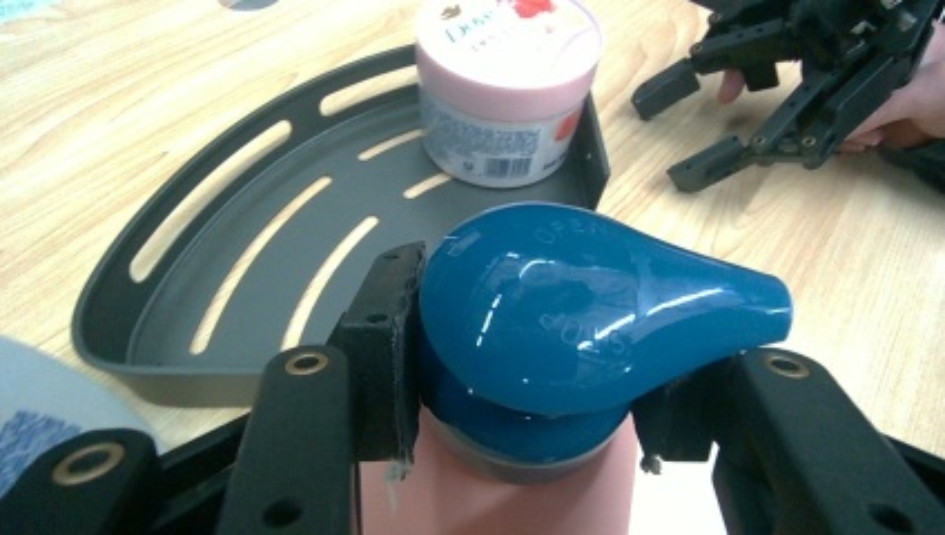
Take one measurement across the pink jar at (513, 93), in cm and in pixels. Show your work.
Physical span ≈ 8.3 cm
Edge pixels: (422, 93), (587, 93)
Span in the image = 587 - 422 = 165 px
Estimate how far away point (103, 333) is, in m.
0.194
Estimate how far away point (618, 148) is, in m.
0.306
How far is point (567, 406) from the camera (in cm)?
7.2
